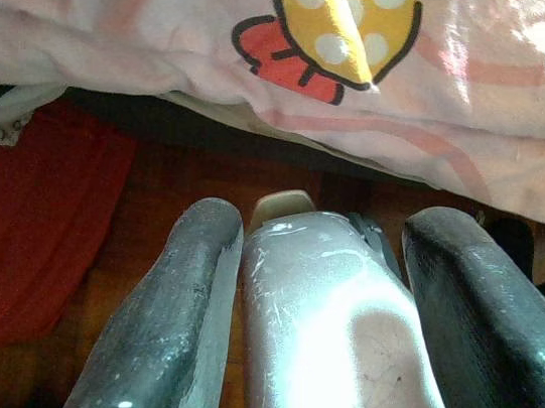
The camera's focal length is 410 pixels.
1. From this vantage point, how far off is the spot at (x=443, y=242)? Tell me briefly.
Its depth is about 7.7 centimeters.
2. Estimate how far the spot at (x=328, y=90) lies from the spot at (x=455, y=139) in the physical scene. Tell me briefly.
My estimate is 7.7 centimeters.
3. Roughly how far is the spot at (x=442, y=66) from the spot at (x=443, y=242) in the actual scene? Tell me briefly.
Roughly 13.9 centimeters in a straight line.
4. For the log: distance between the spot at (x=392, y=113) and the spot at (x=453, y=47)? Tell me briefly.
It's about 4.5 centimeters.
